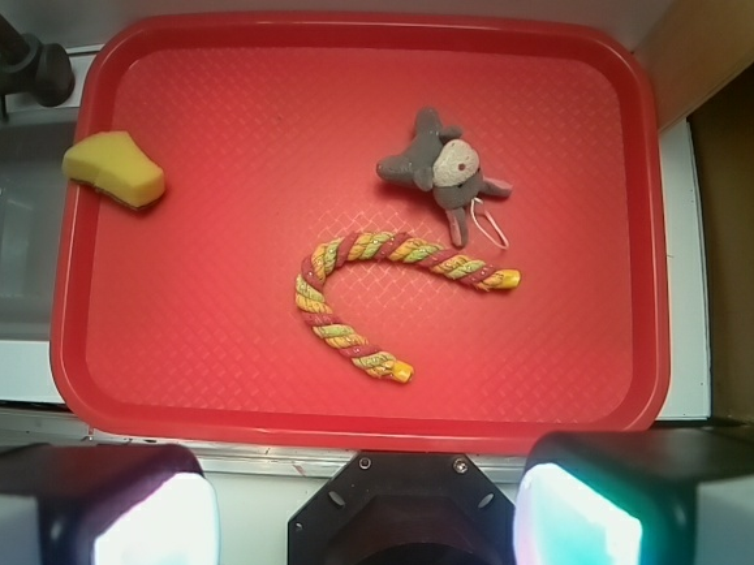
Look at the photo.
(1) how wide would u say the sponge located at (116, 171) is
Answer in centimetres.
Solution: 4.7 centimetres.
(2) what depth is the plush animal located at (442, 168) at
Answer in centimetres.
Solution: 30.5 centimetres.
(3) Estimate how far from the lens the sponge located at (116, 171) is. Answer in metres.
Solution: 0.309 metres.
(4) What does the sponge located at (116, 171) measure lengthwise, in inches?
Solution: 3.0 inches.
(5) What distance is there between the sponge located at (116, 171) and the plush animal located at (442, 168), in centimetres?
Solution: 23.9 centimetres.
